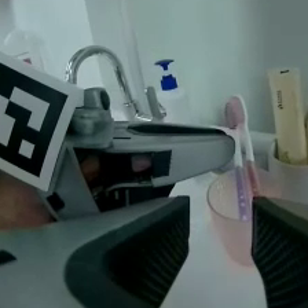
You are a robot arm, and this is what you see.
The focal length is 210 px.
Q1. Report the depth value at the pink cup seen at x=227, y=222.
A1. Its depth is about 7.3 in.

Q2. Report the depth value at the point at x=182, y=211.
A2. Its depth is about 4.2 in.

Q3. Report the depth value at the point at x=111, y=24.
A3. Its depth is about 26.5 in.

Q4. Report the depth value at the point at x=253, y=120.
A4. Its depth is about 19.2 in.

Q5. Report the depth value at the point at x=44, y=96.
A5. Its depth is about 4.6 in.

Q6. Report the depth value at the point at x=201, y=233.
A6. Its depth is about 11.9 in.

